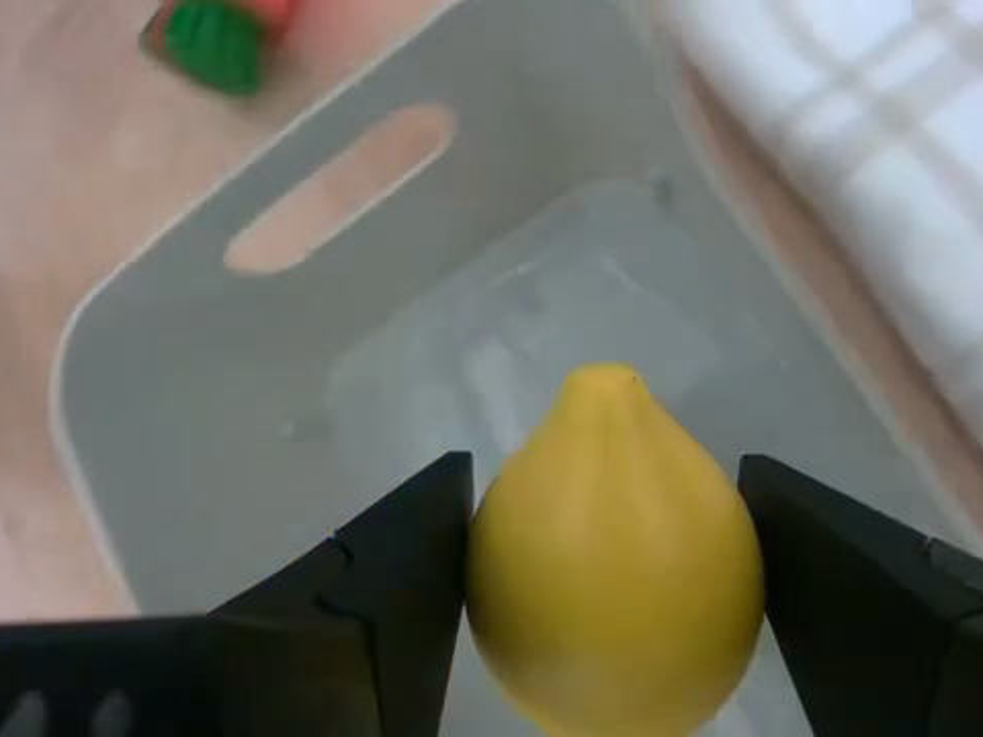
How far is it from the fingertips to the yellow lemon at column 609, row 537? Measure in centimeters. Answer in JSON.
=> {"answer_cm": 3.2}
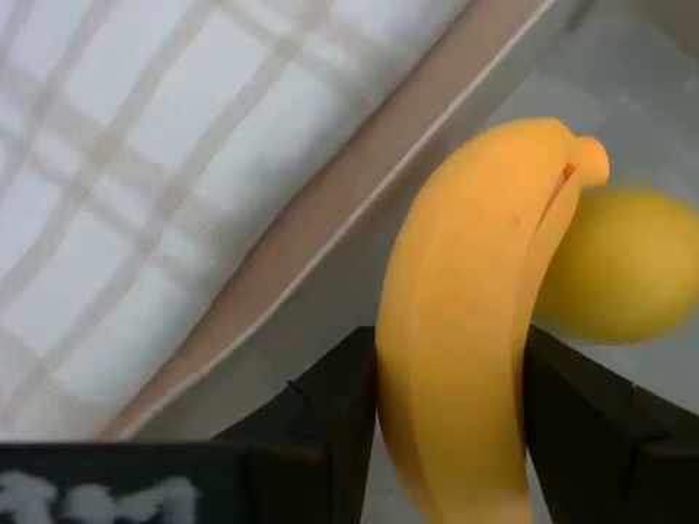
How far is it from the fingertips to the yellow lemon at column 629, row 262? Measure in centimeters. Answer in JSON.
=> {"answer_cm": 4.5}
